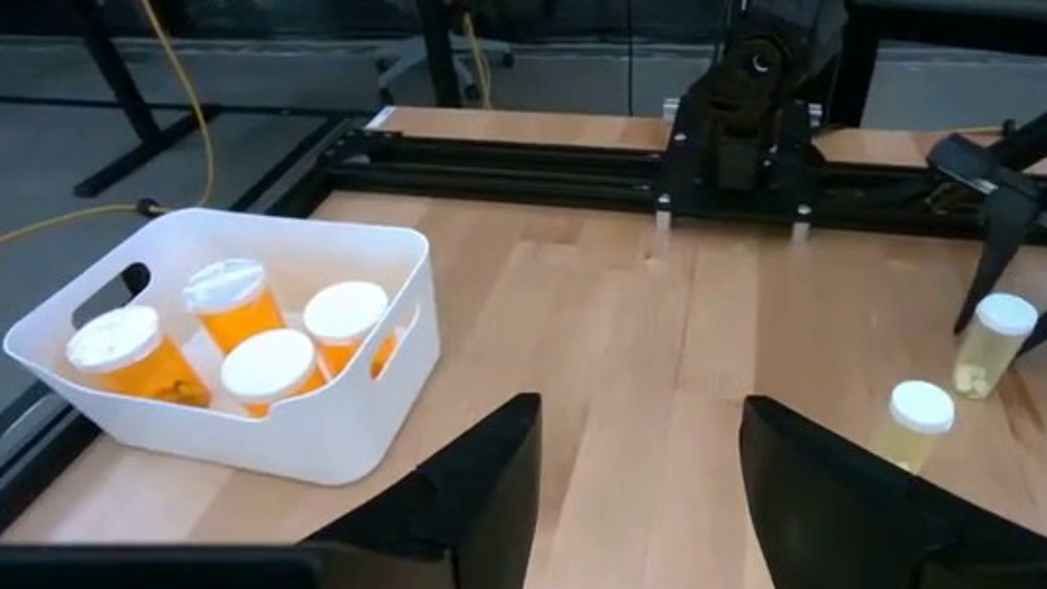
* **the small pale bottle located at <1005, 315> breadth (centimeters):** 2.7
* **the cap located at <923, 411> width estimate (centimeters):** 2.8
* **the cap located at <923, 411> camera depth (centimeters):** 28.4
